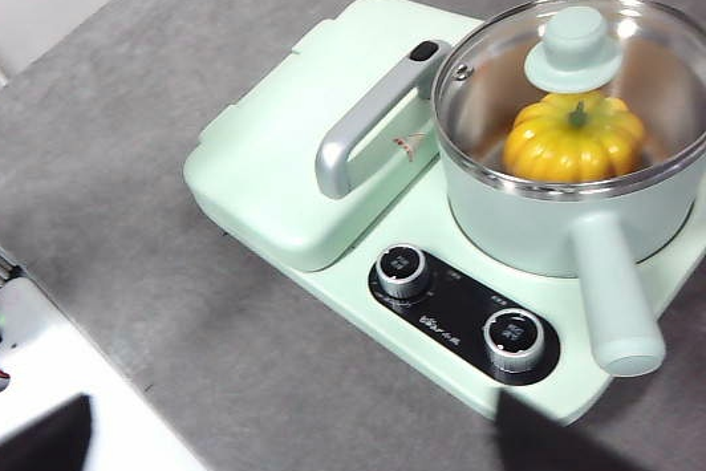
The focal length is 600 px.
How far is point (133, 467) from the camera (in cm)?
46.0
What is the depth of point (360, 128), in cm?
40.8
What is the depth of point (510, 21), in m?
0.379
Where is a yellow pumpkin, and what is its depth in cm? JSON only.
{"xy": [568, 135], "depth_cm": 36.7}
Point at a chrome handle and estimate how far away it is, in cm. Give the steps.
Position in the image: (416, 69)
Endpoints: (319, 184), (441, 41)
Size in pixels = √((441 - 319)² + (184 - 41)²) = 188 px
True size ≈ 13.3 cm
Depth = focal length · true size / size in pixels = 600 · 13.3 / 188 = 42.4 cm
